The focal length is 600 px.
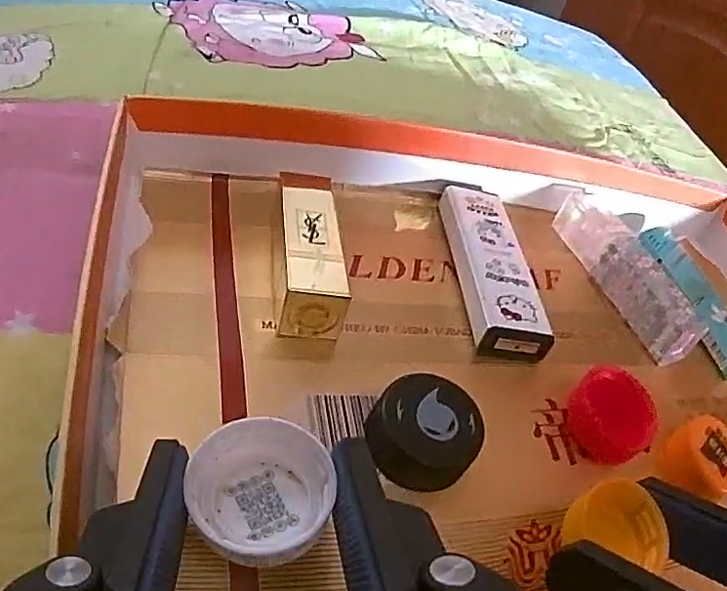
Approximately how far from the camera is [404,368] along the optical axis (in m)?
0.174

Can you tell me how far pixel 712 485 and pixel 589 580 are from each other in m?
0.078

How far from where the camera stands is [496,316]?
0.182 m

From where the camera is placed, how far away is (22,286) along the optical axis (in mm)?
158

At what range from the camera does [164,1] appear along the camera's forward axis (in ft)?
1.079

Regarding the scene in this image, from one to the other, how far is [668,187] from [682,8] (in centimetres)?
64.3

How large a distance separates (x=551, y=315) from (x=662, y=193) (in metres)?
0.104

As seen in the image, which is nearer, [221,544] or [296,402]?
[221,544]

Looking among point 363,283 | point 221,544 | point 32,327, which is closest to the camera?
point 221,544

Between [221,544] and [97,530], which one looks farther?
[221,544]

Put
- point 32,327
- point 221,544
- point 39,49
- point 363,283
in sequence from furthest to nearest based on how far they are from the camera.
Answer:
point 39,49 > point 363,283 > point 32,327 > point 221,544

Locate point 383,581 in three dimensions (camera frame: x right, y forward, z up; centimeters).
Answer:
(0.4, 7.9, -4.1)

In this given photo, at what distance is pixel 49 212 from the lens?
0.181 metres

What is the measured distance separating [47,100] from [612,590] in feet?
0.883

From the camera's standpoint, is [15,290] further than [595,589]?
Yes

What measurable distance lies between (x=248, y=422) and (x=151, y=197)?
11.0 cm

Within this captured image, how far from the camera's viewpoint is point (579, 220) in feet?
0.791

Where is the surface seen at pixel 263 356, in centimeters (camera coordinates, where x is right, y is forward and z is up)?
(-2.7, 16.2, -1.7)

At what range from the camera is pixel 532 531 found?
0.149 metres

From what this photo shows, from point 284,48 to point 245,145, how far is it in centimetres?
13.5

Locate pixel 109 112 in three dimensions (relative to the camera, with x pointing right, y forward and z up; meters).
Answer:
(-0.106, 0.230, 0.079)

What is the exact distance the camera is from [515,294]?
19.4cm

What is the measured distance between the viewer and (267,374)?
0.157 meters
